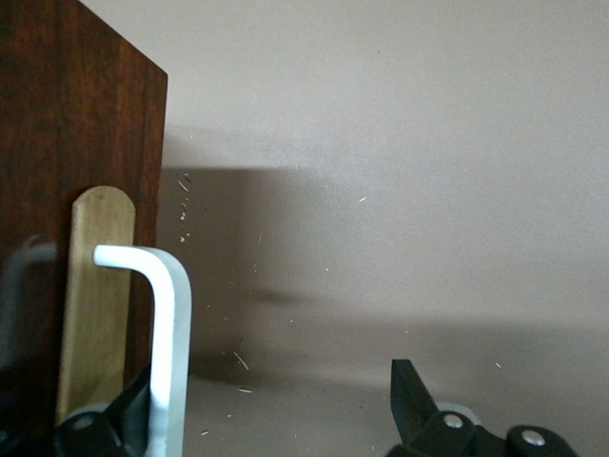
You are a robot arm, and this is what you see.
Aligning the fingers with the white handle @ (164, 270), as seen in the wrist camera, takes a vertical move of 5.3 centimeters up.
In the left-right direction, the white handle @ (164, 270) is displaced from the claw by 3.8 centimeters left.
The z-distance from the camera to the white handle @ (164, 270) is 12.4 centimeters.
